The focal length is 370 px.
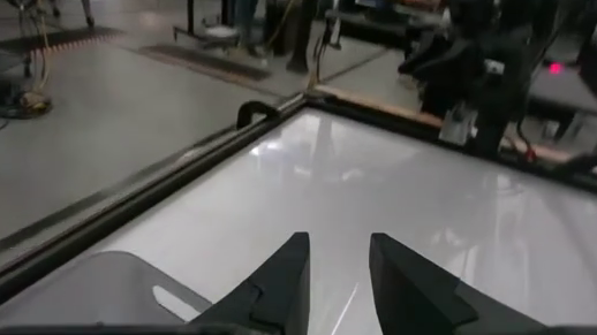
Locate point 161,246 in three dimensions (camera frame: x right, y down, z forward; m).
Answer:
(-0.143, 0.084, 0.391)

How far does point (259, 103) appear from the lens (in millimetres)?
699

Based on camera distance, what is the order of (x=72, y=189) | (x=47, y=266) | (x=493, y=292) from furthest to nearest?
1. (x=72, y=189)
2. (x=493, y=292)
3. (x=47, y=266)

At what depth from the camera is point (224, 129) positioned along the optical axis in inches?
108.83

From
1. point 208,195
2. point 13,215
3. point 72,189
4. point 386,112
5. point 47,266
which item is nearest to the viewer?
point 47,266

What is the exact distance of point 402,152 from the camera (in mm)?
676

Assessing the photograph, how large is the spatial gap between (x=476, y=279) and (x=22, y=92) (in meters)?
3.23

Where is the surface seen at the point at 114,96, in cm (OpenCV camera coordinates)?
(-146.5, -56.7, 302.6)

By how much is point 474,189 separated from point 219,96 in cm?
297.2

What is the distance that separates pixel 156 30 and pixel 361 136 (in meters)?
5.08

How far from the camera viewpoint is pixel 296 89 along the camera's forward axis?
376.5cm

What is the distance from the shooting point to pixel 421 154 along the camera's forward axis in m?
0.68

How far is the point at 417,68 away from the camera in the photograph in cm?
47.9

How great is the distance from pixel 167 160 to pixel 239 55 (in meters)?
2.65

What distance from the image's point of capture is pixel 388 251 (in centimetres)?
8.9

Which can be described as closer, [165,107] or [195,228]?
[195,228]

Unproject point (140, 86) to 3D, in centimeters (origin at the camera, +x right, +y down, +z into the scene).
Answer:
(-136.6, -69.3, 327.6)

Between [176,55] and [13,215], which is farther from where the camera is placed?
[176,55]

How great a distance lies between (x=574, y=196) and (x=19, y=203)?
212.5 cm

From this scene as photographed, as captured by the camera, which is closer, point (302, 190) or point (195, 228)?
point (195, 228)

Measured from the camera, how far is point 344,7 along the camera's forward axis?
1.18m

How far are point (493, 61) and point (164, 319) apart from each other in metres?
0.46

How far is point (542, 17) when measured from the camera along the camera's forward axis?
1.676 ft
